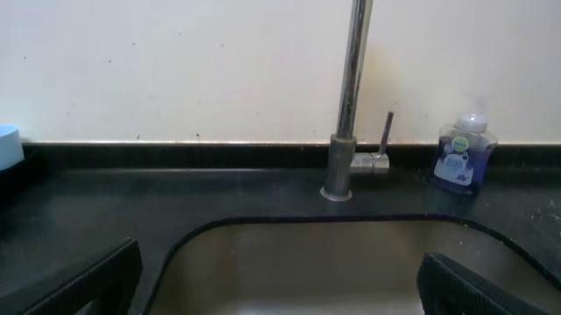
The soap bottle at pixel (466, 141) appears at a camera distance of 382 mm.
The overall length of the soap bottle at pixel (466, 141) works out to 109 mm.
Measured from the camera, the faucet at pixel (347, 162) is 360 mm away.
Straight-line distance, the soap bottle at pixel (466, 141) to the faucet at pixel (347, 162): 170 mm.
